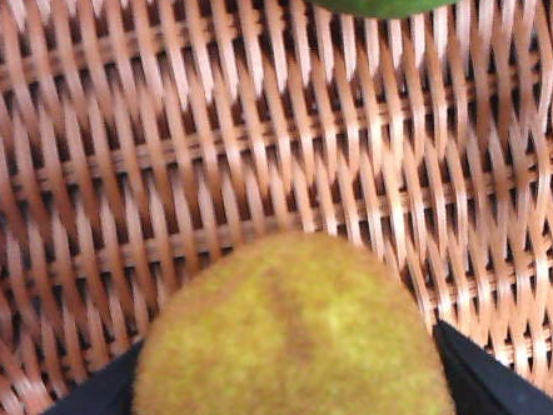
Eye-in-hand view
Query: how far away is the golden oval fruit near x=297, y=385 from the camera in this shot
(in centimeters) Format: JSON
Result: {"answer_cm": 8.4}
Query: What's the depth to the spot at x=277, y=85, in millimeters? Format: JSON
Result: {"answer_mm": 125}
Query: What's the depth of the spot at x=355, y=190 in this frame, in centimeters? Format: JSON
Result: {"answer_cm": 13.3}
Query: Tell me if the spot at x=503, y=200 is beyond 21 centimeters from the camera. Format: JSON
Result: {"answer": false}
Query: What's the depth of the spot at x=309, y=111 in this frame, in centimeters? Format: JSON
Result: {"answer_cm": 12.7}
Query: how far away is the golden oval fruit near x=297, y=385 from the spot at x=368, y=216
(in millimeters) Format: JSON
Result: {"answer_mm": 56}
